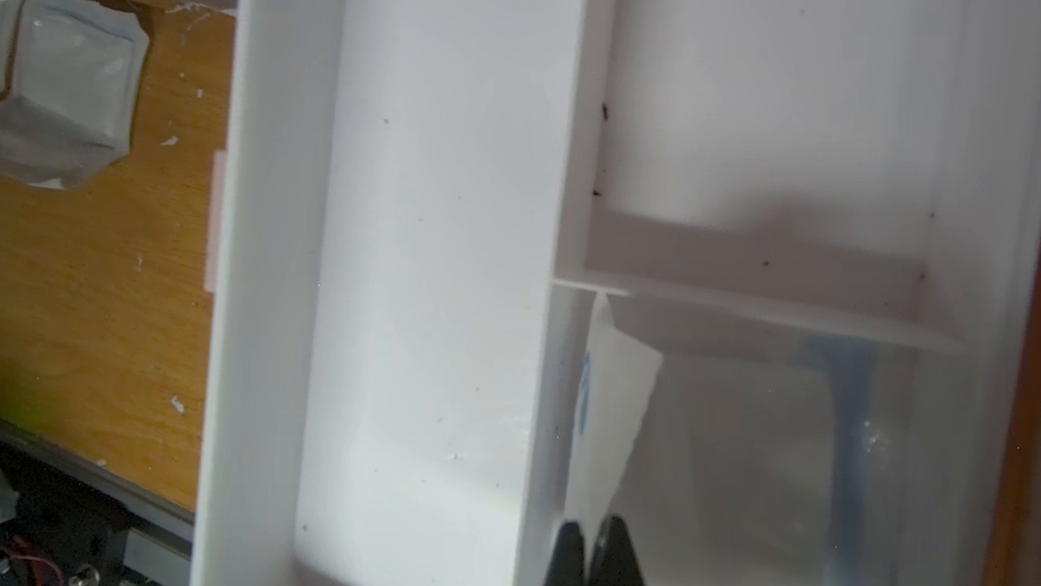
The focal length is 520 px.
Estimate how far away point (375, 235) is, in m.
0.13
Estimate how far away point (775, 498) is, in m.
0.11
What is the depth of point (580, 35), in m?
0.10
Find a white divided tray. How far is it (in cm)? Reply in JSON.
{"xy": [658, 41], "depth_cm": 11.5}
